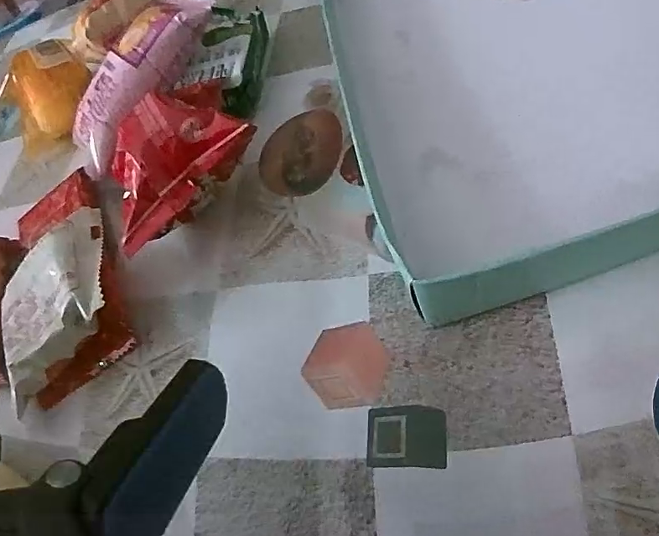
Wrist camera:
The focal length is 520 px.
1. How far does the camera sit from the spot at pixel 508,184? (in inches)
7.4
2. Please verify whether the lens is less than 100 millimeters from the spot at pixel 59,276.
no
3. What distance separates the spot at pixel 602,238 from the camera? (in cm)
14.2
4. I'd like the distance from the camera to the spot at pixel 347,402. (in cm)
16.6
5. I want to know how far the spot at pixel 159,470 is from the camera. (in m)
0.086
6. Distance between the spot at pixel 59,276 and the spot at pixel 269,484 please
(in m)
0.111
